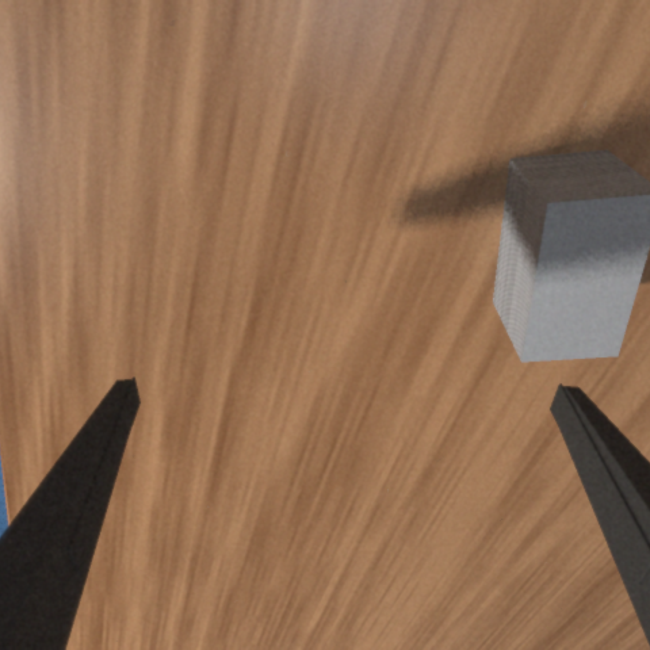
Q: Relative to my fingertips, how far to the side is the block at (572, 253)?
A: Right 5.3 cm
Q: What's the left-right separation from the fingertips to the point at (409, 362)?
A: Right 2.6 cm
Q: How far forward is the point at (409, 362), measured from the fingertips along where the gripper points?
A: 5.4 cm
